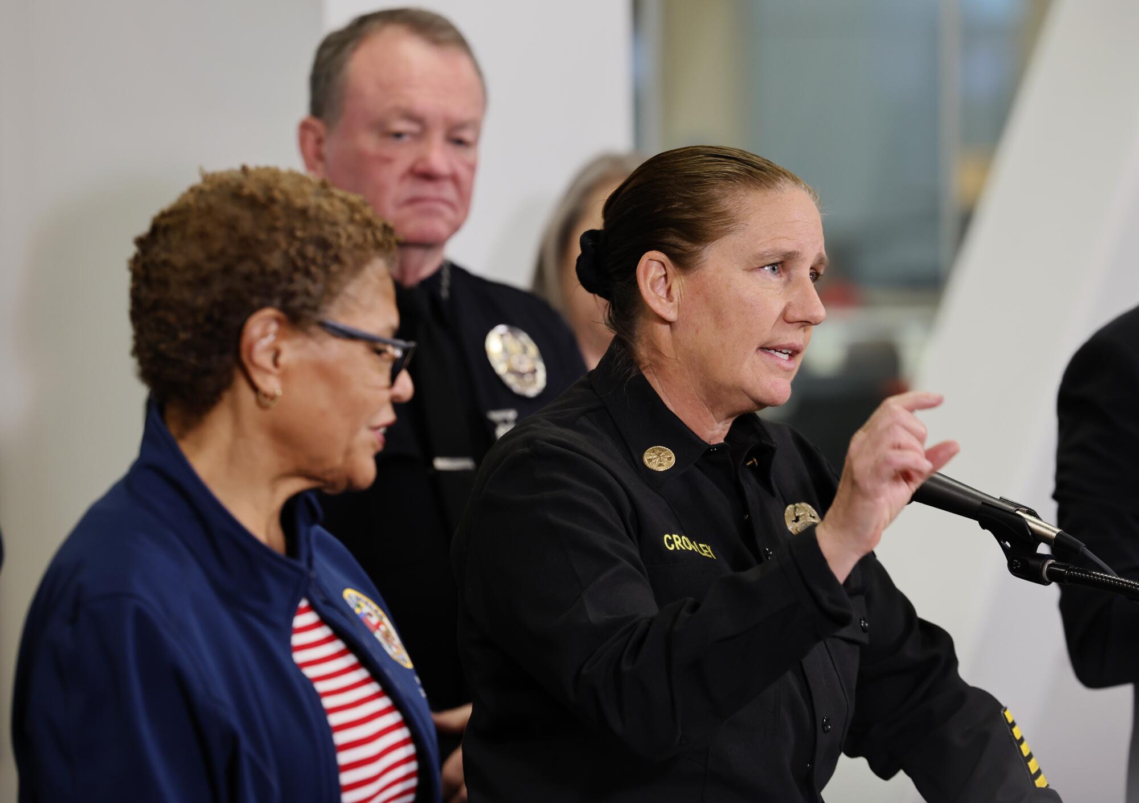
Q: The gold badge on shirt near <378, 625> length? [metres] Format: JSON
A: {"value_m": 0.09}
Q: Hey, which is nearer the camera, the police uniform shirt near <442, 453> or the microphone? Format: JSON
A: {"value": "microphone"}
